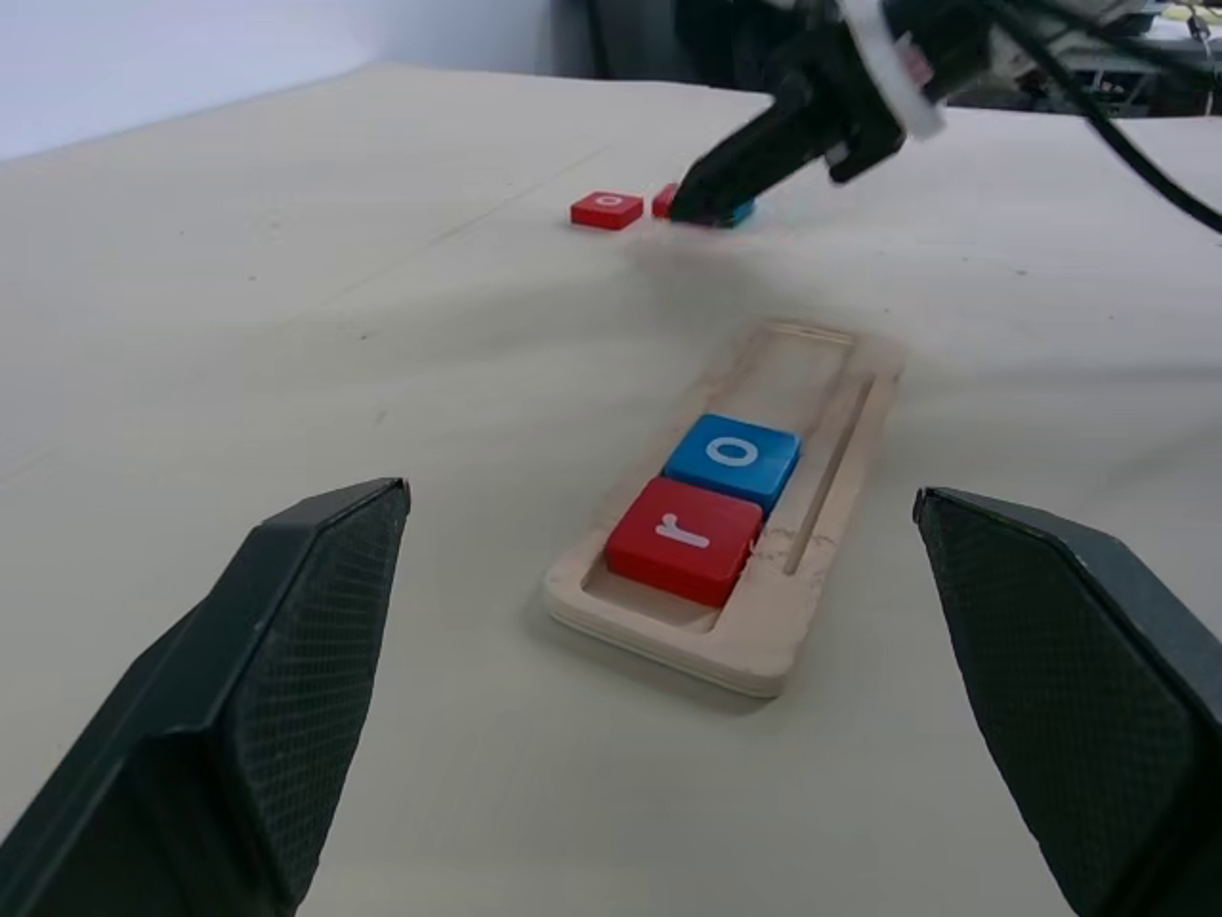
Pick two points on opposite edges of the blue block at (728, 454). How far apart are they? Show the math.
True size ≈ 3.2 cm
Endpoints: (684, 439), (787, 476)
Size in the image = √((787 − 684)² + (476 − 439)²) = 109 px
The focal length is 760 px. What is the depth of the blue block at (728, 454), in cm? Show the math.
Depth = focal length × true size ÷ size in the image = 760 × 3.2 ÷ 109 = 22.3 cm
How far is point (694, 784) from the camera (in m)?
0.154
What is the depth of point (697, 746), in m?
0.162
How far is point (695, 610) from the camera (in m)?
0.189
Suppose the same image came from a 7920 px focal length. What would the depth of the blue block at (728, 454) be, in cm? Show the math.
Depth = focal length × true size ÷ size in the image = 7920 × 3.2 ÷ 109 = 232.5 cm
